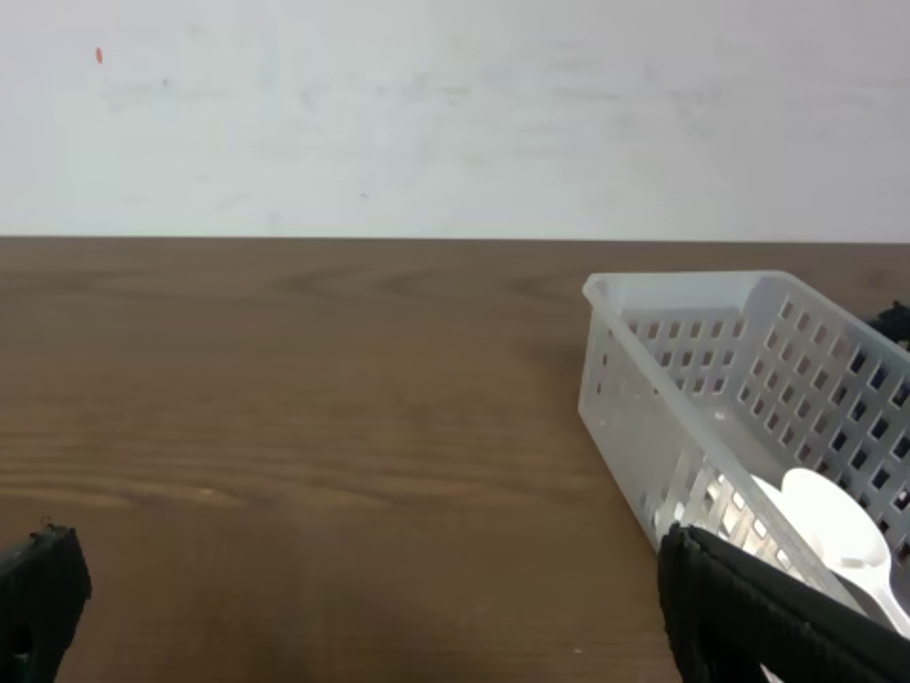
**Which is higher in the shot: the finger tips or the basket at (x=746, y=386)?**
the basket at (x=746, y=386)

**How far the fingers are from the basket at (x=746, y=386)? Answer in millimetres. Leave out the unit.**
368

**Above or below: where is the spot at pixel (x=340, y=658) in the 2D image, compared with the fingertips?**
below

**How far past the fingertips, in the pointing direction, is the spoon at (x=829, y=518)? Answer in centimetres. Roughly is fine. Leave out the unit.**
16

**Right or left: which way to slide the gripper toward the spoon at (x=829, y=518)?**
right

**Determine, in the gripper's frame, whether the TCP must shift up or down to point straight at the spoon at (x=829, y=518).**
down

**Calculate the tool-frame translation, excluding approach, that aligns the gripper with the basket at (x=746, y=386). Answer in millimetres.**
235 to the right and 118 down

